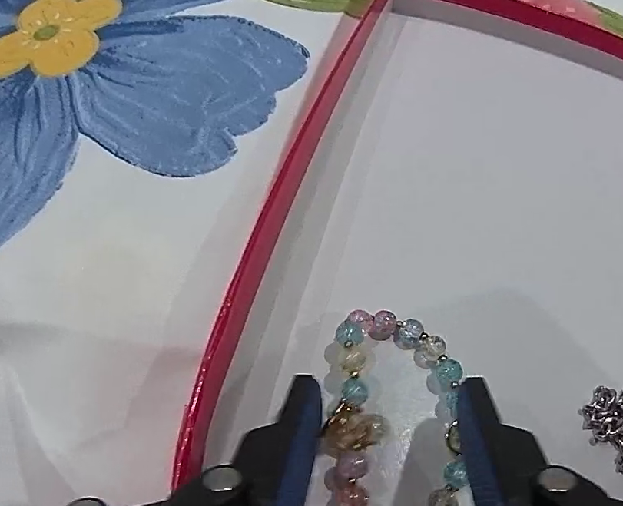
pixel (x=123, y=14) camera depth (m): 0.220
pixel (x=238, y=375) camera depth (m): 0.132
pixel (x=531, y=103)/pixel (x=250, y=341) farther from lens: pixel (x=531, y=103)
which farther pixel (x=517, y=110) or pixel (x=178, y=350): pixel (x=517, y=110)
